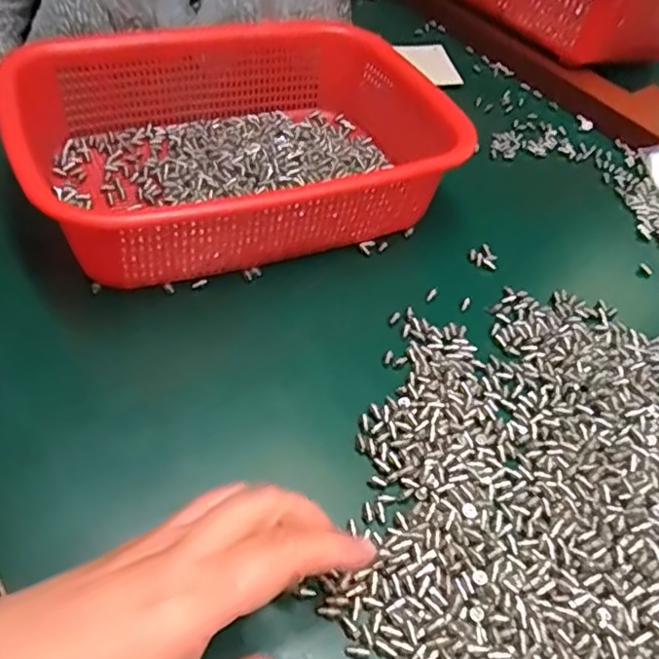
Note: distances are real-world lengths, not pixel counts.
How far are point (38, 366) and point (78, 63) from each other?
8.62 inches

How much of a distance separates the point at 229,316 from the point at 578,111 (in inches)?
16.01

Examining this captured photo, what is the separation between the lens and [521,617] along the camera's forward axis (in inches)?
10.63

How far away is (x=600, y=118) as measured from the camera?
0.587m

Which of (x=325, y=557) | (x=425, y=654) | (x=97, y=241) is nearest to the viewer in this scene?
(x=325, y=557)

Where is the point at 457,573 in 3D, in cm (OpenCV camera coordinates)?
(5.8, 11.2, 28.4)

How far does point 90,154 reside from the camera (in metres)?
0.453

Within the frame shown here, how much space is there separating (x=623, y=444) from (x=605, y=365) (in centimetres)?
5.8

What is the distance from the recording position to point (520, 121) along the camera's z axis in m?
0.577

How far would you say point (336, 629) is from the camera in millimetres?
265

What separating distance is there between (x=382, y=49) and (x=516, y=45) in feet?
0.690

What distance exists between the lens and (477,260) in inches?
17.17

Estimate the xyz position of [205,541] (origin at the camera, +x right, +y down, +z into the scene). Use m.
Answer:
(-0.045, 0.077, 0.222)

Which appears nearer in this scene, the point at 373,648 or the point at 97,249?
the point at 373,648

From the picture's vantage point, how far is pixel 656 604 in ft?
0.904

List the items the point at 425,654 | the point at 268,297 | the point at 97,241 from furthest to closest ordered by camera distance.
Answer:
1. the point at 268,297
2. the point at 97,241
3. the point at 425,654

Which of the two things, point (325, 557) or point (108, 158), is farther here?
point (108, 158)

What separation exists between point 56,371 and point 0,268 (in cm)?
7.1

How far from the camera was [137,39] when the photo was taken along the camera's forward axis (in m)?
0.447

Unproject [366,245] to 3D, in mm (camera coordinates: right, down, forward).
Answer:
(25, -58, 432)

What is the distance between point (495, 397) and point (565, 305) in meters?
0.102

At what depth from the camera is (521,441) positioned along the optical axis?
1.114 feet

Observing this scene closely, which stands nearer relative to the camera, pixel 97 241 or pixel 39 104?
pixel 97 241
